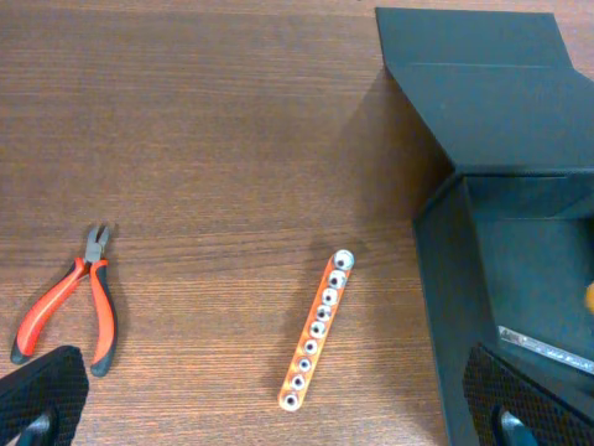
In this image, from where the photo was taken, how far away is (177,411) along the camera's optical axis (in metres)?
0.271

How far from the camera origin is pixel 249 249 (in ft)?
1.048

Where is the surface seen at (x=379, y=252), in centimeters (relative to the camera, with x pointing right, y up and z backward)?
(6.7, -2.4, -33.2)

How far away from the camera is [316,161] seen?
35.6 centimetres

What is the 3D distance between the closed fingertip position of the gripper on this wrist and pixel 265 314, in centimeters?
21.1

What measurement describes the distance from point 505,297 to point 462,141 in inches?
5.21

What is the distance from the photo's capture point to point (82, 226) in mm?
310

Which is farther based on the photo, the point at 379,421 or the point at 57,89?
the point at 57,89

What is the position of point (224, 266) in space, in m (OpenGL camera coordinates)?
(-0.057, -0.034, -0.311)

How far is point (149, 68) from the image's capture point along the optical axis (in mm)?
372

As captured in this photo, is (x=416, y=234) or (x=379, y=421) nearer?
(x=379, y=421)

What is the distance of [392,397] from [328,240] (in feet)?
0.410

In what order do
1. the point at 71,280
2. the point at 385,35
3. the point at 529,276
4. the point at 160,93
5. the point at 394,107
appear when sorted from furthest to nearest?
the point at 385,35, the point at 394,107, the point at 160,93, the point at 529,276, the point at 71,280

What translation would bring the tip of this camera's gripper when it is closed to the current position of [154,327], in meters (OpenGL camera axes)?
(-0.099, -0.043, -0.194)

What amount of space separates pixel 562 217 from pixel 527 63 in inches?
7.02

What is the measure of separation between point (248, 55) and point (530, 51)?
301 mm

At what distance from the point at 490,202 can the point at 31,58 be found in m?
0.424

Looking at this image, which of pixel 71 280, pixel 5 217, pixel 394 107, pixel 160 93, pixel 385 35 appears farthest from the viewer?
pixel 385 35

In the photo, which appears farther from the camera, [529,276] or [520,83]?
[520,83]

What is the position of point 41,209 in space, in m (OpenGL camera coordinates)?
(-0.204, 0.010, -0.310)

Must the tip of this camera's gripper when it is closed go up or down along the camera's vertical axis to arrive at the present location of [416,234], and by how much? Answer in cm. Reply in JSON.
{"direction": "up", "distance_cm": 2.4}

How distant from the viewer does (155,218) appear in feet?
1.047

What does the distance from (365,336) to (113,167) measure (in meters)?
0.246

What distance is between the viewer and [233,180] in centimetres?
34.0

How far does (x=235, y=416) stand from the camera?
27.4cm

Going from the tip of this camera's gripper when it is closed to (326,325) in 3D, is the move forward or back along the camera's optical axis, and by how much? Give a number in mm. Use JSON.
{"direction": "forward", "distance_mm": 196}

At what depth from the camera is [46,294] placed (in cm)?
27.7
